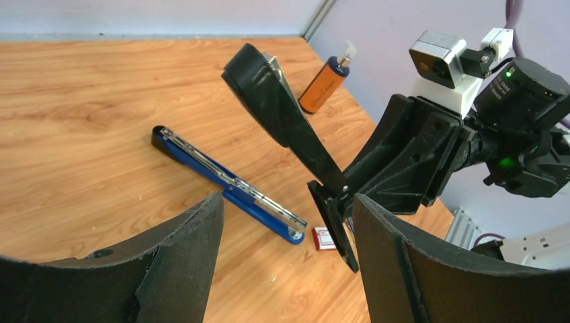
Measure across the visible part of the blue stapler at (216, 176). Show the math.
Physical span ≈ 28.3 cm
Endpoints: (152, 133), (304, 235)
Span in the image = √((304 - 152)² + (235 - 133)²) = 183 px
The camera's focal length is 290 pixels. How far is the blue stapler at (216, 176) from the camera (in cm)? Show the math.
Distance from the camera = focal length · physical span / span in the image = 290 · 28.3 / 183 = 44.8 cm
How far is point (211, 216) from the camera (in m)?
0.122
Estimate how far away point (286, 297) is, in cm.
41.9
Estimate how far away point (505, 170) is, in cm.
31.6
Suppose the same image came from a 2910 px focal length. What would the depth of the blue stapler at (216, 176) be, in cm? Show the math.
Distance from the camera = focal length · physical span / span in the image = 2910 · 28.3 / 183 = 450.0 cm
